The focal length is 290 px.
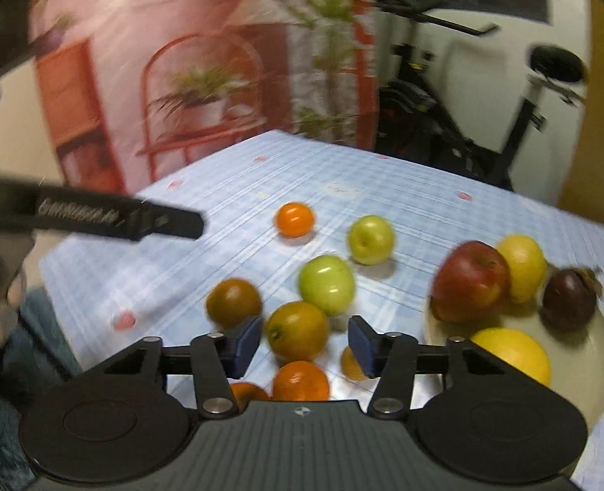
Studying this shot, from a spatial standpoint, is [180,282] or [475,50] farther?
[475,50]

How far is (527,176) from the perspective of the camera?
3.059ft

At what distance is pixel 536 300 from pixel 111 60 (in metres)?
1.057

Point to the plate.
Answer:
(577, 355)

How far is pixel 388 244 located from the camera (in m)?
0.248

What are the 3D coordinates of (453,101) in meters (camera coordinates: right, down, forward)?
(0.722, -0.694, 1.134)

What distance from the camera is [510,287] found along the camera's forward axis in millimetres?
173

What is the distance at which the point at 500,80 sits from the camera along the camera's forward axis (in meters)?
0.866

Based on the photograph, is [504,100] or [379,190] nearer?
[379,190]

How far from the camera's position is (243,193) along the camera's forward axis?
40.3 cm

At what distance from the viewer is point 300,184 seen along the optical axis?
1.362 ft

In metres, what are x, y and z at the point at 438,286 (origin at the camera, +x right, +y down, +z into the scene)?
(0.096, 0.028, 0.189)

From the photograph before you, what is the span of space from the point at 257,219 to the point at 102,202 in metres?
0.255

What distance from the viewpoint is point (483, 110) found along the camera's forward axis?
3.325 ft

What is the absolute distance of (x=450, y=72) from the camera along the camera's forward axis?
1.075m

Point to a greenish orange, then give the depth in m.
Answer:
[296, 329], 0.172 m

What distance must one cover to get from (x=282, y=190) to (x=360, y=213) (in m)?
0.119

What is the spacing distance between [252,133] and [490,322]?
96.1cm

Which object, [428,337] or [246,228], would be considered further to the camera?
[246,228]
